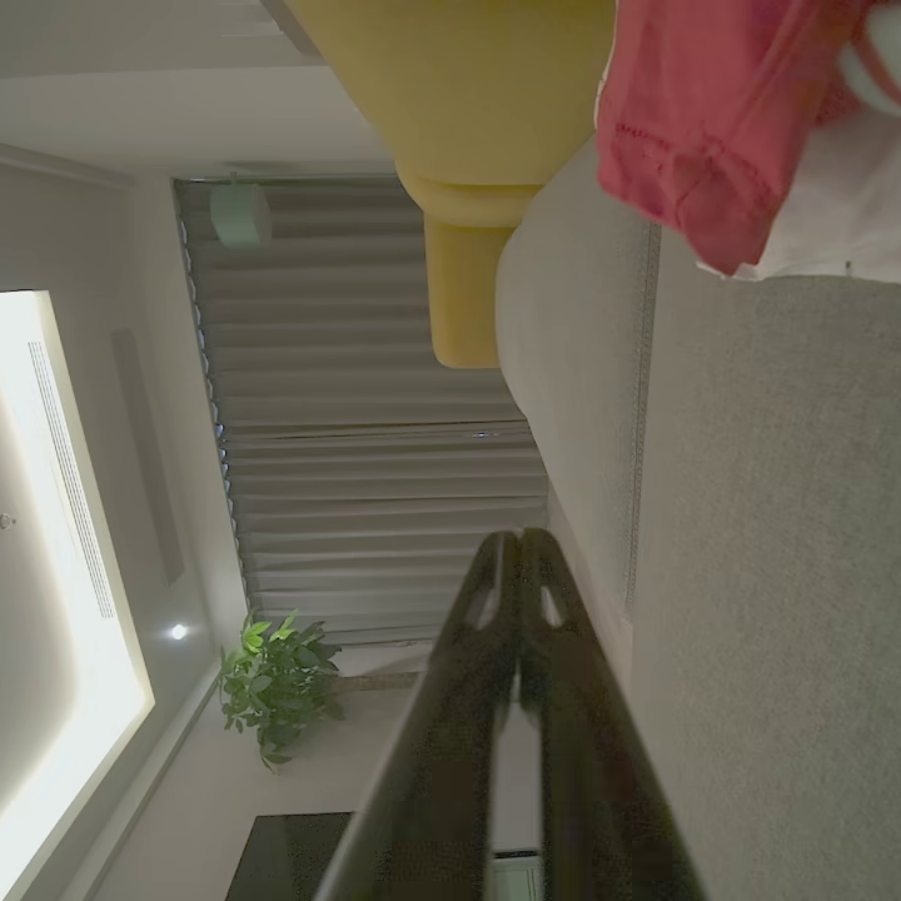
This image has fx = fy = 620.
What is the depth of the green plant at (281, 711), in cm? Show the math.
Real size ~ 72.7 cm
Edge pixels: (278, 629), (283, 763)
Size in the image = sqrt((283 - 278)**2 + (763 - 629)**2) = 134 px
Distance = focal length * real size / size in the image = 620 * 72.7 / 134 = 336.4 cm
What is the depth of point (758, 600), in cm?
23.3
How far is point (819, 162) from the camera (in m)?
0.168
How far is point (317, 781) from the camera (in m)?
3.211
